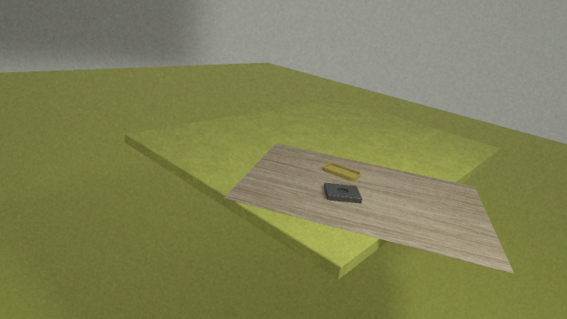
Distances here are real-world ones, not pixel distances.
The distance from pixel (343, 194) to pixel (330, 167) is 0.179 m.
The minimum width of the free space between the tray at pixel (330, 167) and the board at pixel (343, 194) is 0.052 m.
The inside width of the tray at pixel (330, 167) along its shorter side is 0.049 m.
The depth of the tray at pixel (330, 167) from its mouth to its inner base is 0.008 m.
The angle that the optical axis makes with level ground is 22 deg.
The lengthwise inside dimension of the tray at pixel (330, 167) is 0.093 m.
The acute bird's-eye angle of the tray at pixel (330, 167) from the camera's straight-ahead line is 60 deg.
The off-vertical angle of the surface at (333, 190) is 89 deg.
